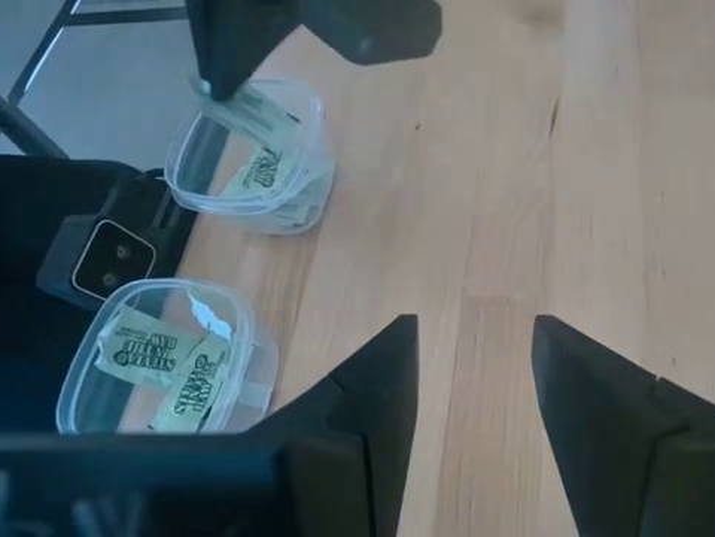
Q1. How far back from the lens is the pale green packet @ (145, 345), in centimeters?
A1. 24.3 cm

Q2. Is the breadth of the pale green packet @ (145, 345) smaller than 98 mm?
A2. Yes

